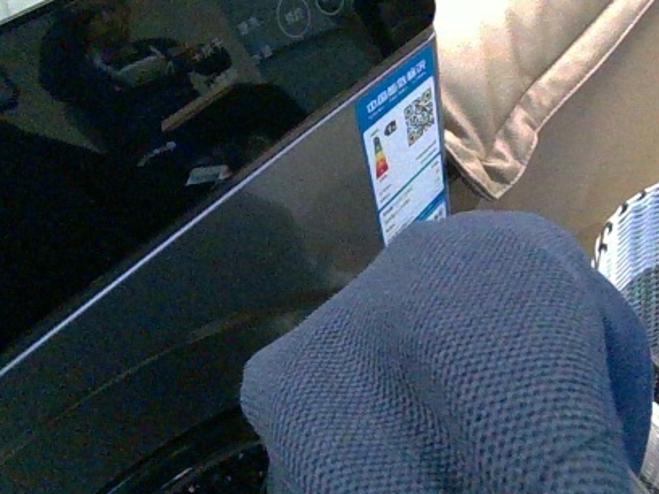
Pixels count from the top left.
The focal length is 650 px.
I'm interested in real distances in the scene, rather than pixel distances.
**Question:** If I drew a straight line from point (244, 47) to point (301, 0), how long would it be?
**Answer:** 35 mm

**Question:** Point (244, 47) is how far from the camera?
**Answer:** 257 mm

**Question:** Judging from the image, how far is point (175, 270) from point (109, 415)?
**Answer:** 68 mm

**Question:** From this vantage point, how far off is point (109, 415)?
**Answer:** 279 mm

